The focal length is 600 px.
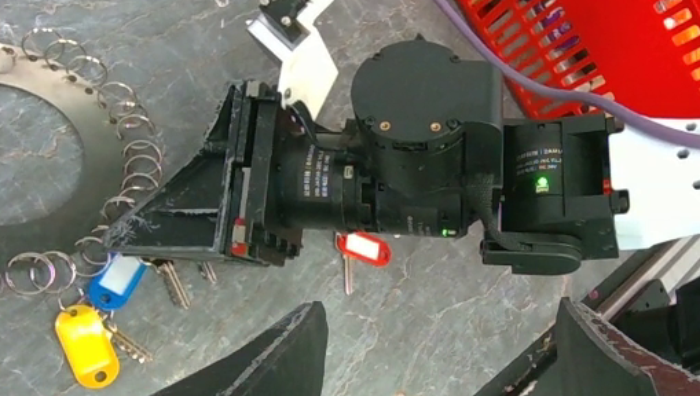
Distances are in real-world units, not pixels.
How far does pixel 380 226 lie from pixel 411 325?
0.174m

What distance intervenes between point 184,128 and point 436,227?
0.688 ft

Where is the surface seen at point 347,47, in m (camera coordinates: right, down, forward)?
(0.000, -0.131, 0.537)

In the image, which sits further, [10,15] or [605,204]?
[10,15]

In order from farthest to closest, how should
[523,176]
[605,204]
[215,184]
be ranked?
[215,184] > [523,176] > [605,204]

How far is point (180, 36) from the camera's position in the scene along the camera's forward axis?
45.9cm

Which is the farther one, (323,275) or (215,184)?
(323,275)

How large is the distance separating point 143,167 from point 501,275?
316mm

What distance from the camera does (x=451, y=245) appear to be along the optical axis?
0.523 m

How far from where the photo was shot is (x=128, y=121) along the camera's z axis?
0.419 metres

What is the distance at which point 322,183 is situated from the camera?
0.328m

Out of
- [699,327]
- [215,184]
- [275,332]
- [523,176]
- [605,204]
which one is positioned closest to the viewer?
[275,332]

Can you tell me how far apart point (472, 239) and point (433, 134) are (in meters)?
0.307

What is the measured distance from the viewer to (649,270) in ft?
2.163

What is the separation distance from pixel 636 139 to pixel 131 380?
31.7 cm

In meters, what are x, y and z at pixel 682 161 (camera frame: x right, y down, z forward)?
(0.165, -0.019, 0.274)

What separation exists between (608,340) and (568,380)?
0.088ft

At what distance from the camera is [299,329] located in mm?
122

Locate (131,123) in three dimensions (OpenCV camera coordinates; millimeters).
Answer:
(-140, -48, 420)

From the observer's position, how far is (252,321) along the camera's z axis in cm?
41.4

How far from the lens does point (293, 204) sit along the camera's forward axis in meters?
0.337

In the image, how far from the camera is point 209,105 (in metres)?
0.452

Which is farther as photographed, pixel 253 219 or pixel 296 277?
pixel 296 277
